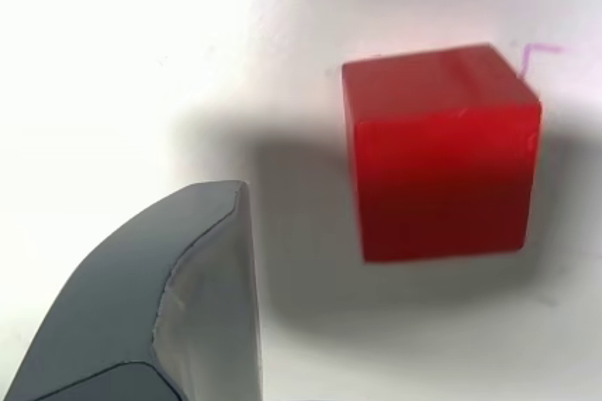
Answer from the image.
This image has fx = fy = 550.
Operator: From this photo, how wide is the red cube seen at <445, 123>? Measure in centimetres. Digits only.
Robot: 4.1
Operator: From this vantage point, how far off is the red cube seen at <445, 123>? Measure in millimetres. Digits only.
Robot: 120
